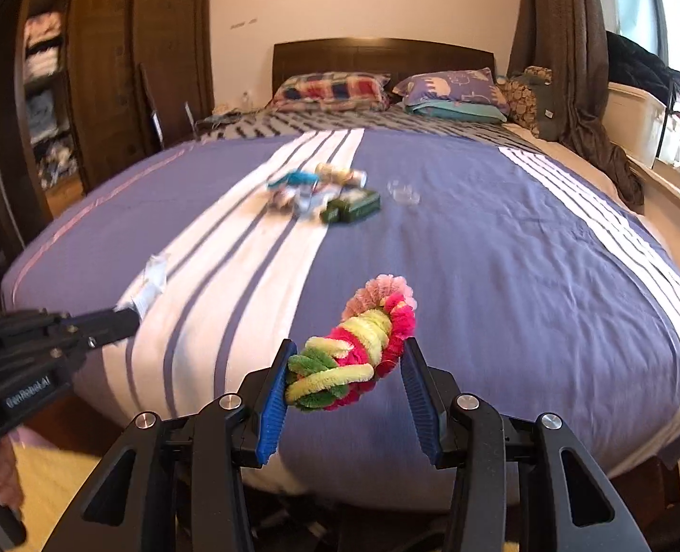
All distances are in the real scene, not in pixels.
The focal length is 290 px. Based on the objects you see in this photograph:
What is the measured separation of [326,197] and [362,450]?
0.339 metres

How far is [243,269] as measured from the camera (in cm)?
28.3

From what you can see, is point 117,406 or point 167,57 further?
point 167,57

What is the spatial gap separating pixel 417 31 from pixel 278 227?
189.9 centimetres

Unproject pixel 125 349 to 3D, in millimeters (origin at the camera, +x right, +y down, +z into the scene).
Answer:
(-200, 68, 213)

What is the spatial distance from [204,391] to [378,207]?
299 millimetres

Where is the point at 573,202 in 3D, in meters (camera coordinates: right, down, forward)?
(0.495, -0.157, 0.462)

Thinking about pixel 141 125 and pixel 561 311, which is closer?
pixel 561 311

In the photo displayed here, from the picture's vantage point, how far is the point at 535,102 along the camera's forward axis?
3.585ft

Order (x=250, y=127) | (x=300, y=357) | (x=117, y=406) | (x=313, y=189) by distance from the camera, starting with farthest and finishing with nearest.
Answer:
(x=250, y=127) > (x=313, y=189) > (x=117, y=406) > (x=300, y=357)

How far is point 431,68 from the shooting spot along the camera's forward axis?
1440 mm

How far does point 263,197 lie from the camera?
1.444 feet

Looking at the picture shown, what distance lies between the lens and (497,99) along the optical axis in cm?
125.3

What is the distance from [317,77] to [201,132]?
781 mm

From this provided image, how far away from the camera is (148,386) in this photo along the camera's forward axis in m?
0.204

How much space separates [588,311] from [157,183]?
2.633 ft

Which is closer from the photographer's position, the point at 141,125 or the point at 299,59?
the point at 141,125

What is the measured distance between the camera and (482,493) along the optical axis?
1.61 inches

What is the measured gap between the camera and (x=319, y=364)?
0.101 metres

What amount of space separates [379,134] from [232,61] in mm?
1695

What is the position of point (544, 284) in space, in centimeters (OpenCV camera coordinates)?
(21.2, 0.9, 25.2)

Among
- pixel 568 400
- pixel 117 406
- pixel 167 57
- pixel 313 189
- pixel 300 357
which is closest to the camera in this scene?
pixel 300 357

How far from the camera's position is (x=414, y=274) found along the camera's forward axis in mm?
266
